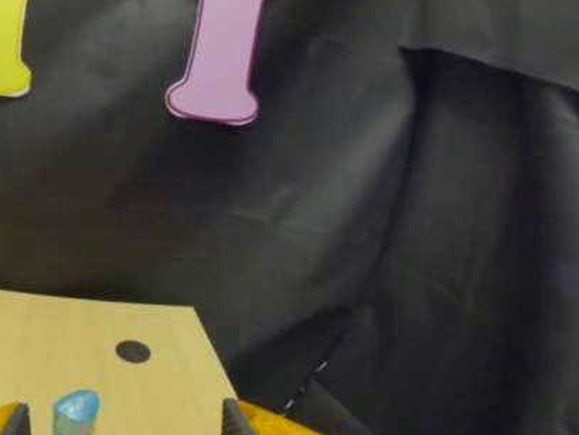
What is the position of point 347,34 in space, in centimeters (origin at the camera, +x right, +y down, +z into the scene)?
(13.3, -37.8, 78.2)

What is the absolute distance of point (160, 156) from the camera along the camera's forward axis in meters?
0.684

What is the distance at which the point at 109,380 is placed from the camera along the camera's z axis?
538mm

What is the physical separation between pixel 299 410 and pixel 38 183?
2.781 ft

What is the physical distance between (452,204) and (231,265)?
1.443ft

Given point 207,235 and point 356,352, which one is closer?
point 207,235

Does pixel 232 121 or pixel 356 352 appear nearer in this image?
pixel 232 121

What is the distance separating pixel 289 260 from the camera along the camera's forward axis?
865 mm

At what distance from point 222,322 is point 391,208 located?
1.406ft

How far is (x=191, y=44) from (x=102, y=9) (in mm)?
152

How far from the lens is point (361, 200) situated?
2.891 ft

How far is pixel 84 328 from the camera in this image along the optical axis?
630mm

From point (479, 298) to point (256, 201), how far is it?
455 mm

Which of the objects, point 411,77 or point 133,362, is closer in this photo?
point 133,362

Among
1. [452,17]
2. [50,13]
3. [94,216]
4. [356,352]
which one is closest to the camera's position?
[50,13]

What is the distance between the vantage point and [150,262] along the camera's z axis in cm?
74.6

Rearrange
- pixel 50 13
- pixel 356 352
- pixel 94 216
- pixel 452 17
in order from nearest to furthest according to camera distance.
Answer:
pixel 50 13, pixel 94 216, pixel 452 17, pixel 356 352

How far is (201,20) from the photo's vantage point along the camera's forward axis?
0.629m

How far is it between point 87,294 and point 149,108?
0.385m

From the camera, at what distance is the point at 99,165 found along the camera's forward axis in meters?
0.644

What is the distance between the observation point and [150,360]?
612mm

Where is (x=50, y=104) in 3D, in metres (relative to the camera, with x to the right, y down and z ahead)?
(-0.345, -0.196, 0.576)

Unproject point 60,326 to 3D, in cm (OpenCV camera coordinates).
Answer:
(-34.6, 20.0, 61.2)
